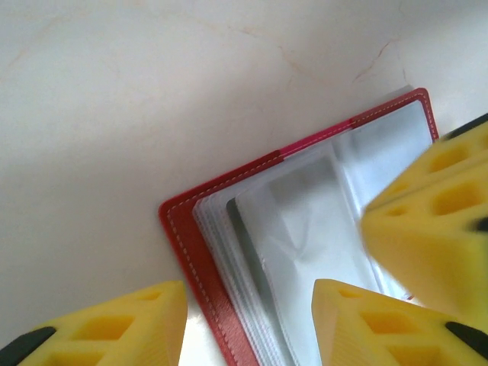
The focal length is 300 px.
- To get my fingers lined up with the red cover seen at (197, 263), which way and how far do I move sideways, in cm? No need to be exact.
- 2 cm left
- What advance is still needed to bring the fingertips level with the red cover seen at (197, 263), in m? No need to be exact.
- 0.02 m
